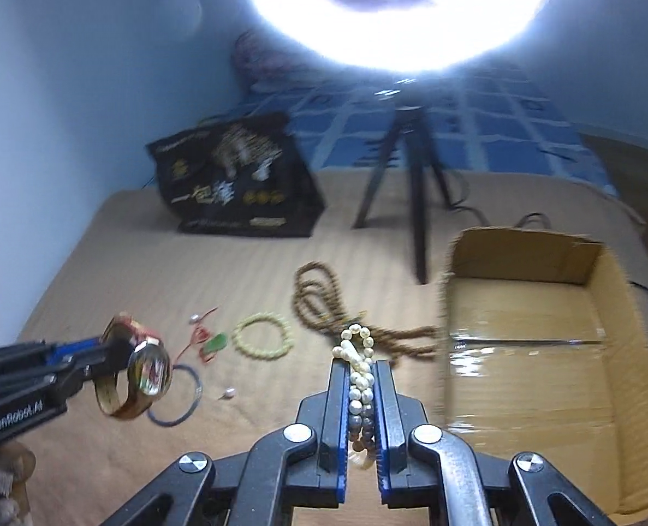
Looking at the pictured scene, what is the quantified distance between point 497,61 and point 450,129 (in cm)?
87.1

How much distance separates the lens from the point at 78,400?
0.311m

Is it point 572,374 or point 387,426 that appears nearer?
point 387,426

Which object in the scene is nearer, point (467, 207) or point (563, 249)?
point (563, 249)

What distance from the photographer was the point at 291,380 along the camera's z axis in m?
0.292

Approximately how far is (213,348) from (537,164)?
1.892 feet

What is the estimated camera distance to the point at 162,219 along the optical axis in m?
0.548

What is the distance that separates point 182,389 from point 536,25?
169.3 centimetres

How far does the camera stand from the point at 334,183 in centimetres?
50.9

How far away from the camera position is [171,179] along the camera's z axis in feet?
1.467

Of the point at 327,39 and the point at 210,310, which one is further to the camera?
the point at 210,310

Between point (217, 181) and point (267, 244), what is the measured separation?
11.4 cm

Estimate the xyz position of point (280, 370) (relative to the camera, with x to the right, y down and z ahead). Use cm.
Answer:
(-4.1, 10.0, 30.1)

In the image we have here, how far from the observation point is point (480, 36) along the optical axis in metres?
0.196

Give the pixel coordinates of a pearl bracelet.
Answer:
[360, 365]

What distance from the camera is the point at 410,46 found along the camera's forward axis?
0.228 meters

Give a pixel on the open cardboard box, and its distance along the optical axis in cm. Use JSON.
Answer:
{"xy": [625, 338], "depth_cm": 19.7}

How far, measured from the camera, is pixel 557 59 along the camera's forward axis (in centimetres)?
102.4

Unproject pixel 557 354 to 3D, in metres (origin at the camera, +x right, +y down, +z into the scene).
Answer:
(0.209, 0.081, 0.241)
